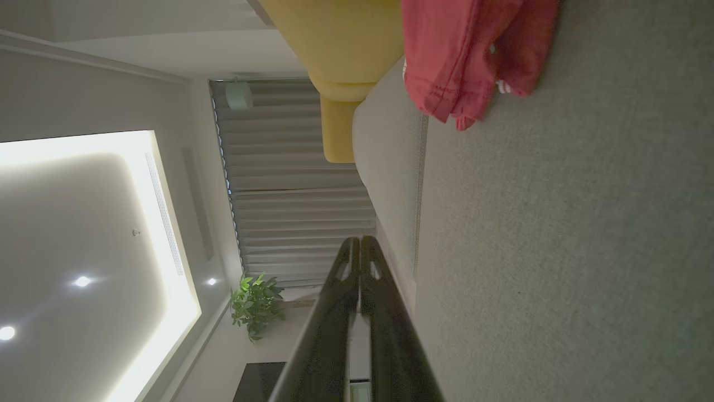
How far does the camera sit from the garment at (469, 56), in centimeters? 14 cm
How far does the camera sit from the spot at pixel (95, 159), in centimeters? 191 cm
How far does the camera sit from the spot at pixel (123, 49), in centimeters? 176 cm
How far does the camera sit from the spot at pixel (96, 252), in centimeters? 189 cm
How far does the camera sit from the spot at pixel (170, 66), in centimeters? 241 cm
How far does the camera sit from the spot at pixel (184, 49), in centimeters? 187 cm
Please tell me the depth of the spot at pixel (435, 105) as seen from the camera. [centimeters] 17 cm
